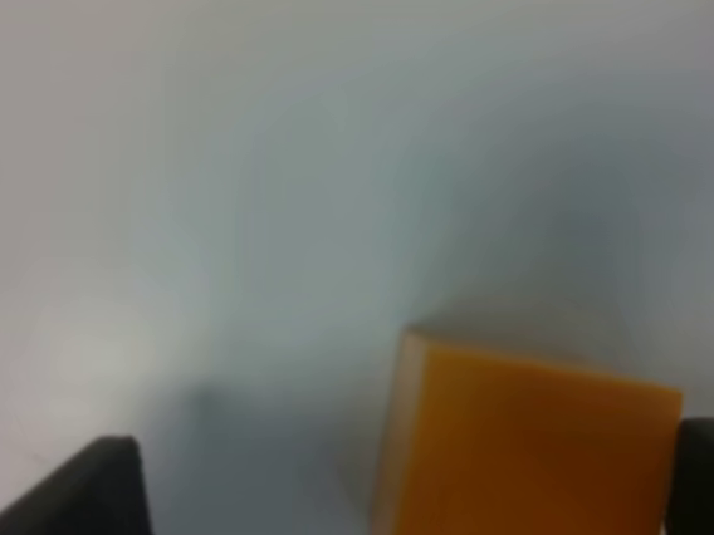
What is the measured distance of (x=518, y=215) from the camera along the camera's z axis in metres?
0.151

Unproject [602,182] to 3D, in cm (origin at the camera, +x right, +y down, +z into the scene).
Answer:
(4.9, -1.7, 15.2)

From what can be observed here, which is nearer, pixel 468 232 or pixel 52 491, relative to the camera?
pixel 52 491

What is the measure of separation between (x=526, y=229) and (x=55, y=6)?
99 millimetres

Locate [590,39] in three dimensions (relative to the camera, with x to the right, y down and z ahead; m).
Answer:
(0.047, -0.046, 0.153)

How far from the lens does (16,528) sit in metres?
0.090

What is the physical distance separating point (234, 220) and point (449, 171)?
4.3 centimetres

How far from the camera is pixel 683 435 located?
0.113 m

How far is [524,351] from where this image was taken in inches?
5.91

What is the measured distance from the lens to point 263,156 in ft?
0.483

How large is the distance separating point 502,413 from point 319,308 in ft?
0.157

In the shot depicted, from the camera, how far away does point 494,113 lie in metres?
0.151

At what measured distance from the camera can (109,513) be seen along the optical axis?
10.5 centimetres

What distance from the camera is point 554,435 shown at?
112mm

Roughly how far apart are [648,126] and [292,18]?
0.074m

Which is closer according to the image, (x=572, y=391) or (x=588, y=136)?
(x=572, y=391)

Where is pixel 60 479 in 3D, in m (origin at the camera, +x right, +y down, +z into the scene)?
(-0.039, 0.028, 0.101)

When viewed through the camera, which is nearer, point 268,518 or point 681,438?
point 681,438

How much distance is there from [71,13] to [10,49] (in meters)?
0.013

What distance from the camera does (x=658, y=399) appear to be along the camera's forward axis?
0.369ft

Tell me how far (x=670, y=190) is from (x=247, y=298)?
8.7cm
